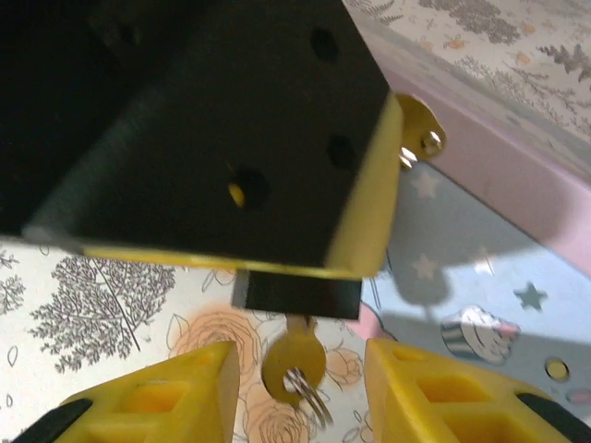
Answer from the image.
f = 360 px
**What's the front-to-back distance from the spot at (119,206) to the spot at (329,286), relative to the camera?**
1.8 inches

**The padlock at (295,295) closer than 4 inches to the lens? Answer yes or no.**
yes

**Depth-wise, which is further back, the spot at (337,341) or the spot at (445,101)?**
the spot at (337,341)

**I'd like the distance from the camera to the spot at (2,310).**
6.4 inches

